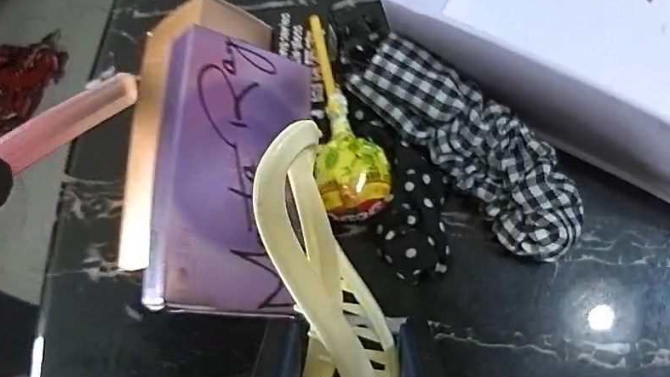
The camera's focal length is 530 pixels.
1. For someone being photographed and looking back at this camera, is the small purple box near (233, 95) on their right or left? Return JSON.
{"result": "right"}
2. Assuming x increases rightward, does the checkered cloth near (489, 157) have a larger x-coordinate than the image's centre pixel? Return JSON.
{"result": "yes"}
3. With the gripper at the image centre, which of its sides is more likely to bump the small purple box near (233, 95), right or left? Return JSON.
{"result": "left"}
